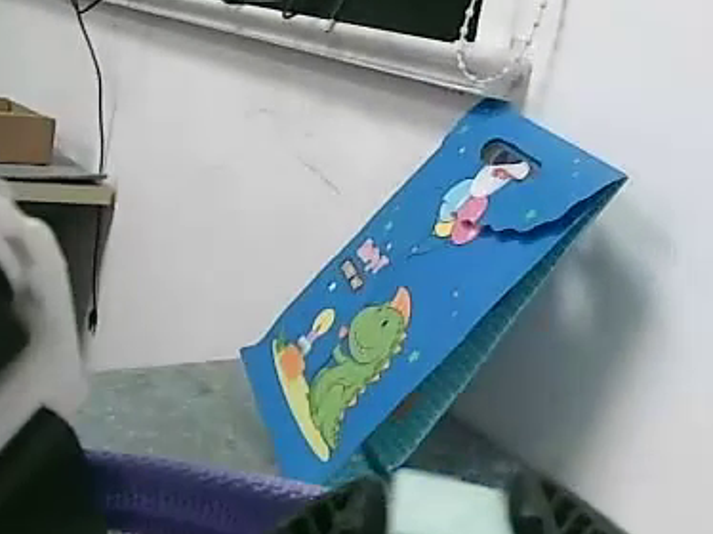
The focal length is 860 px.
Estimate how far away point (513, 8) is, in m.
0.60
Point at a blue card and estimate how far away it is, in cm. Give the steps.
Position in the image: (418, 302)
Edge pixels: (275, 454), (570, 143)
Size in pixels = √((570 − 275)² + (454 − 143)²) = 429 px
True size ≈ 25.4 cm
Depth = focal length × true size ÷ size in pixels = 860 × 25.4 ÷ 429 = 50.9 cm
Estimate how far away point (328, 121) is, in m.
0.73
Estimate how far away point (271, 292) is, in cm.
80.5
